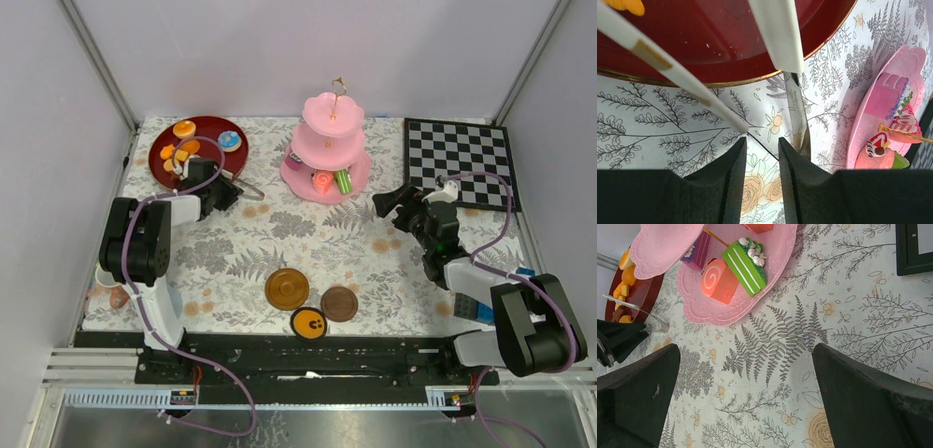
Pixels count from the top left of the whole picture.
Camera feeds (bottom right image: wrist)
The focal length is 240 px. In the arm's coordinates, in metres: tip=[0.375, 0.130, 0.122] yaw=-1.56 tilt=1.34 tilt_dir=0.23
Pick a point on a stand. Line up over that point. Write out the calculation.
Stand: at (745, 305)
Spot straight below the gripper: (828, 372)
Error right in the picture ≈ -0.096 m
Error up in the picture ≈ 0.097 m
Picture right, in the arm's axes = (cos(yaw), sin(yaw)) = (cos(-1.56), sin(-1.56)) = (0.011, -1.000)
Picture up, in the arm's axes = (-sin(yaw), cos(yaw)) = (1.000, 0.011)
Move = error right × picture right + error up × picture up = -0.096 × (0.011, -1.000) + 0.097 × (1.000, 0.011) = (0.096, 0.097) m
Goal = tip + move = (0.375, 0.130) + (0.096, 0.097) = (0.471, 0.227) m
Length of the move = √(0.096² + 0.097²) = 0.136 m
Lined up to begin with (within 0.02 m)? 0.136 ≥ 0.02, so no
